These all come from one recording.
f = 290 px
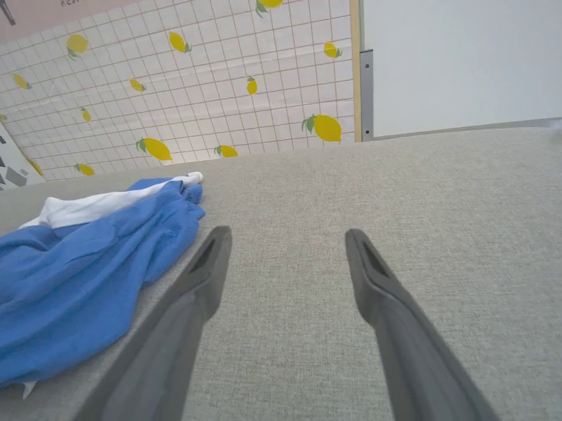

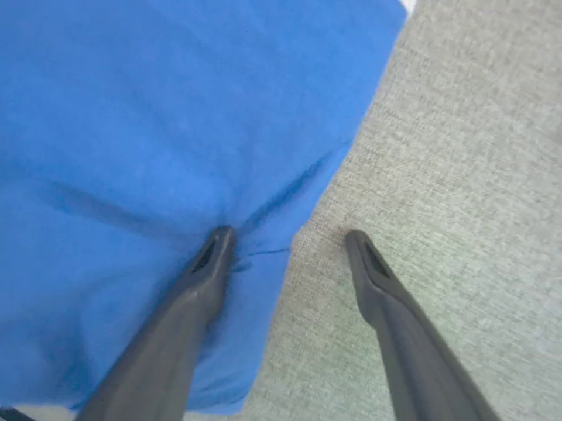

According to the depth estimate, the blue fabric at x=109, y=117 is 0.094 meters from the camera.
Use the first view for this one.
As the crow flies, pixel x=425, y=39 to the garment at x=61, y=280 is 1.041 meters.
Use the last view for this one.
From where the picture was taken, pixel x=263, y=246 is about 0.101 meters away.
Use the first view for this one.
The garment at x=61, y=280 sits 0.180 meters from the camera.
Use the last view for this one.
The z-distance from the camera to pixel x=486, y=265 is 0.102 meters.
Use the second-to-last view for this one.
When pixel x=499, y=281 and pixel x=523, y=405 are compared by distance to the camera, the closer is pixel x=523, y=405.
